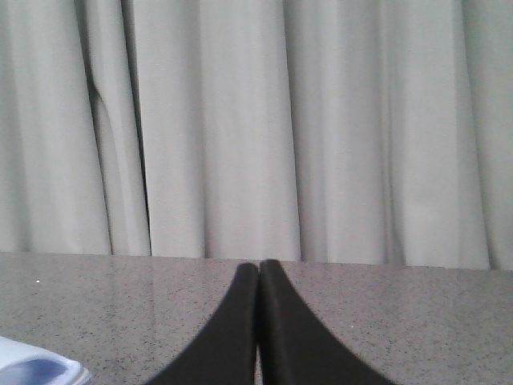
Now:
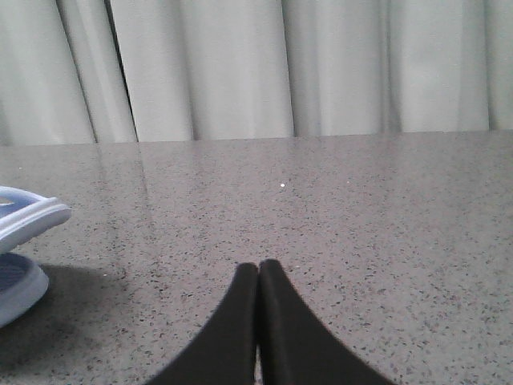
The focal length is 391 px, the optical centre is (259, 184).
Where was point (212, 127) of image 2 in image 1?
[223, 245]
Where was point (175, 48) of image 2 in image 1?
[196, 175]
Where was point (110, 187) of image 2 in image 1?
[121, 312]
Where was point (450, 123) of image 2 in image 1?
[451, 259]
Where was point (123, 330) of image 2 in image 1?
out of view
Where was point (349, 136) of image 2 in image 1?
[354, 266]
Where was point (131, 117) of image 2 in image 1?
[147, 232]
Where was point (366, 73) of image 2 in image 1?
[370, 208]
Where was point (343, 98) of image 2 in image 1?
[348, 229]
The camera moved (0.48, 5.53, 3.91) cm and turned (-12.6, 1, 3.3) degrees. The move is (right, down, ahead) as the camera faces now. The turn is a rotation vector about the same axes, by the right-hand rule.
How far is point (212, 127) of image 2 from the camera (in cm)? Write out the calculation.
Match in image 1: (223, 245)
Lens distortion: small
Without the rotation = (223, 245) rotated by (12.6, -1, -3.3) degrees = (218, 161)
Disparity in y = 161 - 127 = 34 px
Pixels from centre = 161 - 184 = -23 px
Depth = (focal length × move down - pixels from centre × move ahead) / disparity = (391 × 5.53 - (-23) × 3.91) / 34 = (2162.23 - (-89.93)) / 34 = 2252.16 / 34 = 66.2 cm
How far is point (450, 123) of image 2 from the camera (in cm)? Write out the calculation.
Match in image 1: (451, 259)
Lens distortion: small
Without the rotation = (451, 259) rotated by (12.6, -1, -3.3) degrees = (441, 161)
Disparity in y = 161 - 123 = 38 px
Pixels from centre = 161 - 184 = -23 px
Depth = (focal length × move down - pixels from centre × move ahead) / disparity = (391 × 5.53 - (-23) × 3.91) / 38 = (2162.23 - (-89.93)) / 38 = 2252.16 / 38 = 59.3 cm
